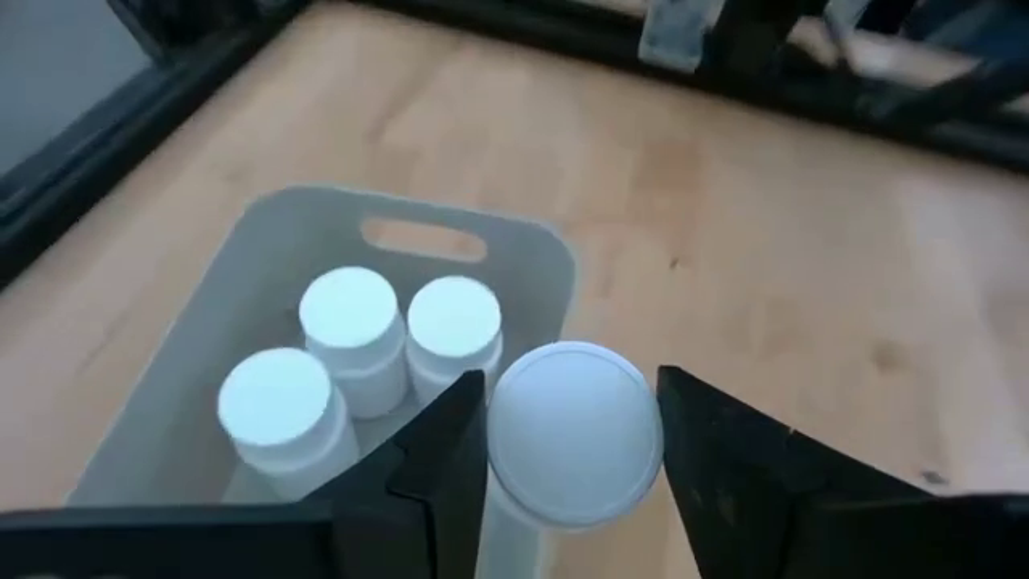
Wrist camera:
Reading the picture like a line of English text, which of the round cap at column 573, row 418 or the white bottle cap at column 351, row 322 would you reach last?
the round cap
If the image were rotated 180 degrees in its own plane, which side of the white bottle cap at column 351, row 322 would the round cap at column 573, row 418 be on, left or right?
left
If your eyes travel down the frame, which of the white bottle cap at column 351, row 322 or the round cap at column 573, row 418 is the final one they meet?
the round cap
